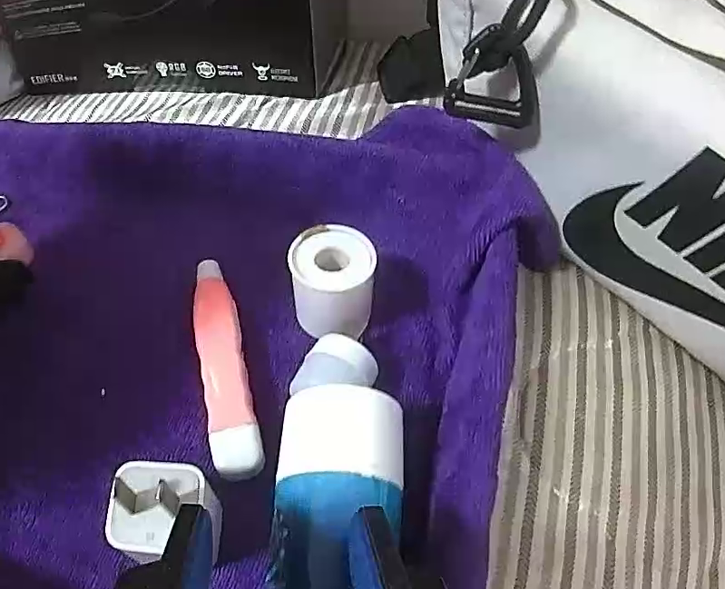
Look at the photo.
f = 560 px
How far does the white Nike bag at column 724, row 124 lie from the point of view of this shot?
approximately 14.4 centimetres
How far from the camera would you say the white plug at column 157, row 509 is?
approximately 13.4 centimetres
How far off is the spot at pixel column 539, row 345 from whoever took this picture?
approximately 21.0 centimetres
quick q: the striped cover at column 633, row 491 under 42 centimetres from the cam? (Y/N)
Y
